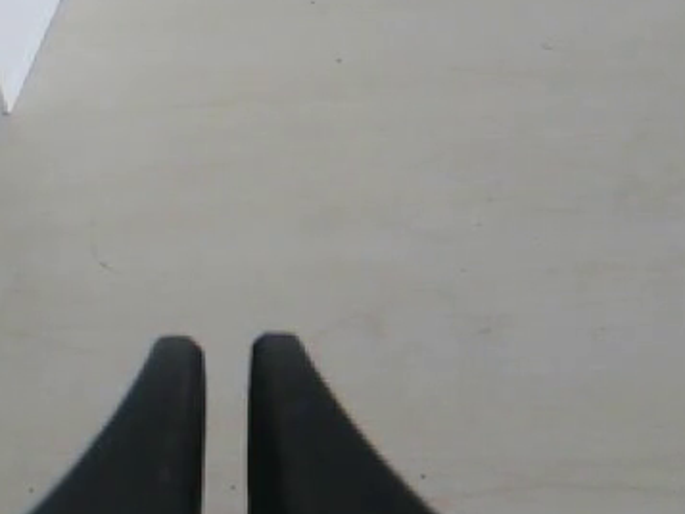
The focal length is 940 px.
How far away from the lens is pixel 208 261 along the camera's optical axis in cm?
39.7

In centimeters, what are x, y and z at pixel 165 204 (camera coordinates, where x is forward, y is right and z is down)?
(42.8, -8.1, -2.4)

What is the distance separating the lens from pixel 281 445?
0.092 metres

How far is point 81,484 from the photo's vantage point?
8.2 centimetres

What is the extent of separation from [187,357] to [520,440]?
22.9 centimetres

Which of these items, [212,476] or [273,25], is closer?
[212,476]

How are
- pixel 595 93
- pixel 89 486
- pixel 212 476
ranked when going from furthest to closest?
pixel 595 93 → pixel 212 476 → pixel 89 486

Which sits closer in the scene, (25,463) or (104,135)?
(25,463)

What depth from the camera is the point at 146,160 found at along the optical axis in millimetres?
456

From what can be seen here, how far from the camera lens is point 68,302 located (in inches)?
15.25

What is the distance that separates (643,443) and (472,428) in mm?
51

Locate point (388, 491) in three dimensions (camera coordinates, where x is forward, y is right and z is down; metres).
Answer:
(0.086, 0.004, 0.020)

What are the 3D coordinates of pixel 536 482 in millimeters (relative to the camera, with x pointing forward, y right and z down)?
(311, 58, 68)

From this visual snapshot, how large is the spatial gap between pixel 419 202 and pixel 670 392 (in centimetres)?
12.7

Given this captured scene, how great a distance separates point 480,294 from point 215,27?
0.869 feet

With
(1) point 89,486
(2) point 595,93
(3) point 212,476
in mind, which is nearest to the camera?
(1) point 89,486

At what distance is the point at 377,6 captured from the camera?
1.789 ft

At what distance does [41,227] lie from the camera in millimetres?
425

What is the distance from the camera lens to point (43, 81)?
20.58 inches

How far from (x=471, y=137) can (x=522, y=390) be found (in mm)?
146

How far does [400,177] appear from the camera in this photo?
0.427 m

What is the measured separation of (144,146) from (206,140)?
0.103 feet

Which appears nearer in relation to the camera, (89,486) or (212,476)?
(89,486)
